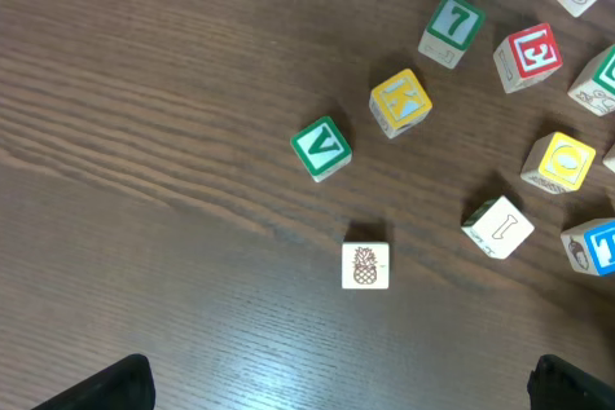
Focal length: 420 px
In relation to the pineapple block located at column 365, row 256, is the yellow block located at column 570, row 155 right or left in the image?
right
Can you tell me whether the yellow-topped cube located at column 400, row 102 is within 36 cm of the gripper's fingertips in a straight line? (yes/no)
yes
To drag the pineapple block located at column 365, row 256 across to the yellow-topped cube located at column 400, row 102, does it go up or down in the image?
up
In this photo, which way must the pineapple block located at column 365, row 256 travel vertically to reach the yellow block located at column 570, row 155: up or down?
up
